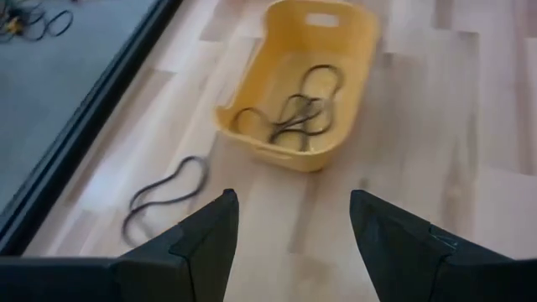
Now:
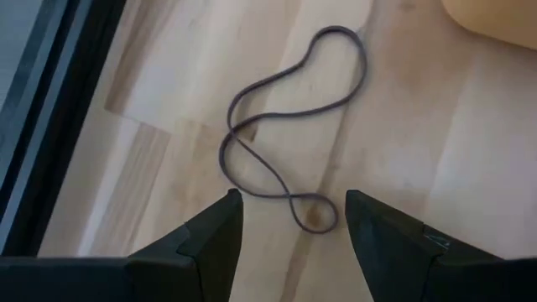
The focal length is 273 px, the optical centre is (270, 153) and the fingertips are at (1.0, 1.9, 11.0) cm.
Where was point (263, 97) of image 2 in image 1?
[152, 193]
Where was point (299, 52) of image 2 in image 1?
[174, 168]
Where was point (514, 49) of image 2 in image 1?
[279, 168]
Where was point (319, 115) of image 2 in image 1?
[179, 202]
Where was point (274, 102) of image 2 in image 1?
[157, 196]
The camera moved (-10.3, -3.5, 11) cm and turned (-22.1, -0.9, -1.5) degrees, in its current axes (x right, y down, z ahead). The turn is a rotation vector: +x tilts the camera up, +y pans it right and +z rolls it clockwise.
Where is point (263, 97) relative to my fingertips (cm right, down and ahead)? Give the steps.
Same point in image 1: (152, 193)
Lens distortion: small
Without the rotation = (152, 193) rotated by (22.1, 0.9, 1.5) degrees = (155, 83)
Shift in x = 155 − 263 = -108 px
Pixels from centre = 155 − 270 = -115 px
Depth = (focal length × move right − pixels from centre × move ahead) ÷ shift = (273 × (-10.3) − (-115) × 11) ÷ (-108) = (-2811.9 − (-1265)) ÷ (-108) = -1546.9 ÷ (-108) = 14.3 cm
Right of the camera = (x − centre x) × depth ÷ focal length = (263 − 270) × 14.3 ÷ 273 = -0.4 cm
Down from the camera = (y − centre y) × depth ÷ focal length = (97 − 153) × 14.3 ÷ 273 = -2.9 cm
Offset = (right, down, depth) − fingertips = (-0.4, -2.9, 14.3) − (1.0, 1.9, 11.0) = (-1.4, -4.8, 3.3) cm
Is that point where the fingertips would close? no
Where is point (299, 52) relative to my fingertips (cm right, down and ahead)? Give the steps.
Same point in image 1: (174, 168)
Lens distortion: small
Without the rotation = (174, 168) rotated by (22.1, 0.9, 1.5) degrees = (175, 57)
Shift in x = 175 − 299 = -124 px
Pixels from centre = 175 − 270 = -95 px
Depth = (focal length × move right − pixels from centre × move ahead) ÷ shift = (273 × (-10.3) − (-95) × 11) ÷ (-124) = (-2811.9 − (-1045)) ÷ (-124) = -1766.9 ÷ (-124) = 14.2 cm
Right of the camera = (x − centre x) × depth ÷ focal length = (299 − 270) × 14.2 ÷ 273 = 1.5 cm
Down from the camera = (y − centre y) × depth ÷ focal length = (52 − 153) × 14.2 ÷ 273 = -5.3 cm
Offset = (right, down, depth) − fingertips = (1.5, -5.3, 14.2) − (1.0, 1.9, 11.0) = (0.5, -7.2, 3.2) cm
Is that point where the fingertips would close? no
